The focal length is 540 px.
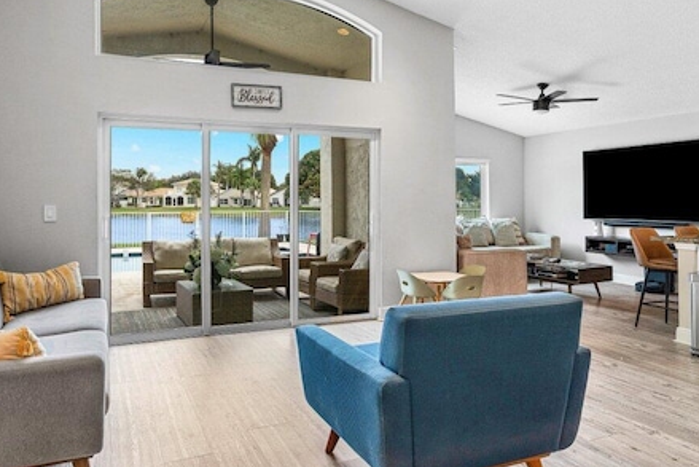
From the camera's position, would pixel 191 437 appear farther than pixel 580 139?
No

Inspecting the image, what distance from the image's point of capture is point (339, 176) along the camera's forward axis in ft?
18.4

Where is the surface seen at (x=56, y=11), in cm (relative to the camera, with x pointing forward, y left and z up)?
(431, 246, 186)

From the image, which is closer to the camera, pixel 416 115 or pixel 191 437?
pixel 191 437

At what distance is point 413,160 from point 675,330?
295 cm

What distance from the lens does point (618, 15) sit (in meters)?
5.36

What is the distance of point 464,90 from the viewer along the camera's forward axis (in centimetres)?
836

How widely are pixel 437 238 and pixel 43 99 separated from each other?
4.07 m

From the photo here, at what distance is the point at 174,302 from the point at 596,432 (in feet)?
11.8

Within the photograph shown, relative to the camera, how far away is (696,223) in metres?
7.89

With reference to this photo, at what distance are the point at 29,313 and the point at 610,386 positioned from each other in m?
3.98

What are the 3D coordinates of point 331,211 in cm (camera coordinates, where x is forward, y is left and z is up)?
(558, 19, 23)

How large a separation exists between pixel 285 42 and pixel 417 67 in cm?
148

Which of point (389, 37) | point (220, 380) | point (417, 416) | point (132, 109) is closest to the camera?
point (417, 416)

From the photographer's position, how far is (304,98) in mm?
5283

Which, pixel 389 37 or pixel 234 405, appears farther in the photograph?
pixel 389 37

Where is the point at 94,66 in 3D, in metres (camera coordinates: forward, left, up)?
(4.44, 2.19, 1.44)

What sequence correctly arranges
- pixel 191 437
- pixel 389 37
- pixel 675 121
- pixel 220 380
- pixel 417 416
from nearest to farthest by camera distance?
pixel 417 416
pixel 191 437
pixel 220 380
pixel 389 37
pixel 675 121

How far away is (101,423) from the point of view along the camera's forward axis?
215 centimetres

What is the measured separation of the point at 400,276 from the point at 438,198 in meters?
1.12

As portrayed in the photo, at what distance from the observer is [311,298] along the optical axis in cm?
555

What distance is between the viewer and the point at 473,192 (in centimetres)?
1036

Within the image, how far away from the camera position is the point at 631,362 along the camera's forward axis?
4.35m
